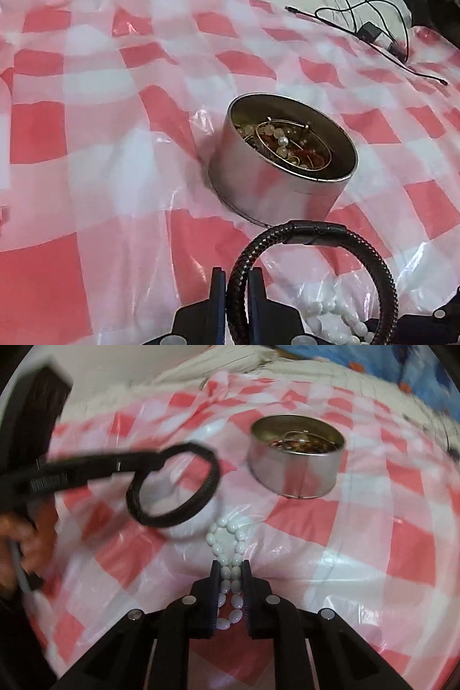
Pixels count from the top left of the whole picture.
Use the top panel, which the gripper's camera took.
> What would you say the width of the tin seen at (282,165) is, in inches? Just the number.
3.4
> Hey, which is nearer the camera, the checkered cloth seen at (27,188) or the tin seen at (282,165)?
checkered cloth
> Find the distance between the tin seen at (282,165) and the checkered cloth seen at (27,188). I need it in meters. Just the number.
0.149
